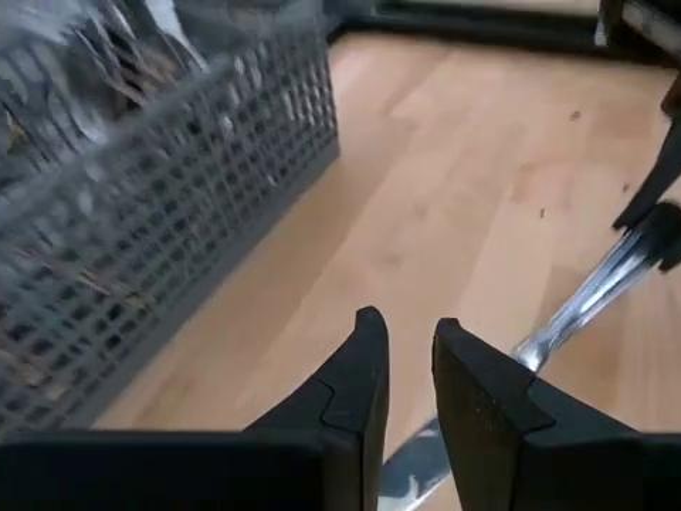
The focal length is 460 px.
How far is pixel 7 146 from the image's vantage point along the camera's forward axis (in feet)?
0.865

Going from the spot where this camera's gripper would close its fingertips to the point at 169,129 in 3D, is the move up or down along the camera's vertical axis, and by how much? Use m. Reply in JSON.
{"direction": "up", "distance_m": 0.087}

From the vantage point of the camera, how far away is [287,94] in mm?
328

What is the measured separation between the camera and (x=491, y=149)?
1.217 feet

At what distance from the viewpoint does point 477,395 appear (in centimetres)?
7.4

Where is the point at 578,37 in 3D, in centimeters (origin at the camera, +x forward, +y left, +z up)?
(44.6, -24.0, 22.0)

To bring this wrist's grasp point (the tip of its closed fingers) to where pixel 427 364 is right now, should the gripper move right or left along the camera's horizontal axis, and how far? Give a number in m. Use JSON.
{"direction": "right", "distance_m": 0.031}

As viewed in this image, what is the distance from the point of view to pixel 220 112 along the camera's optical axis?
27.7 cm

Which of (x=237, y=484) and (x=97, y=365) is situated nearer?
(x=237, y=484)

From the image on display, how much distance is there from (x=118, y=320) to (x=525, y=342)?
0.227 m

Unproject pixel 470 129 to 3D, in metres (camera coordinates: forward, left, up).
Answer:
(0.393, -0.113, 0.109)

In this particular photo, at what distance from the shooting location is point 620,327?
250 millimetres

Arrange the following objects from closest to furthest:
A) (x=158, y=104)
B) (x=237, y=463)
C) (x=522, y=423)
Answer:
(x=237, y=463) < (x=522, y=423) < (x=158, y=104)

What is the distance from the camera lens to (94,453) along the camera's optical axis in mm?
36

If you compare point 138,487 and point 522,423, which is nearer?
point 138,487

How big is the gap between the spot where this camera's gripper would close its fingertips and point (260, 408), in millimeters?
173

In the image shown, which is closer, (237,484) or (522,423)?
(237,484)

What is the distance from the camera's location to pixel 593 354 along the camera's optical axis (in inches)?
9.54

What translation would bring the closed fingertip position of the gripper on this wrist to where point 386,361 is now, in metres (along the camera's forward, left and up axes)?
(-0.028, 0.010, 0.002)

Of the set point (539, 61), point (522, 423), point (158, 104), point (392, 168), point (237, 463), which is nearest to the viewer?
point (237, 463)

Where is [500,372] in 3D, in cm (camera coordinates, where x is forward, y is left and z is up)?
(7.3, -2.6, -1.9)

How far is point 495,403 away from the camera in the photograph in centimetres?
6.5

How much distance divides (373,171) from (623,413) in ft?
0.805

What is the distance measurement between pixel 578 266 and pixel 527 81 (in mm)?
229

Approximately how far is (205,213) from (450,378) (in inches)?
9.30

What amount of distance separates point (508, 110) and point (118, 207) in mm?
328
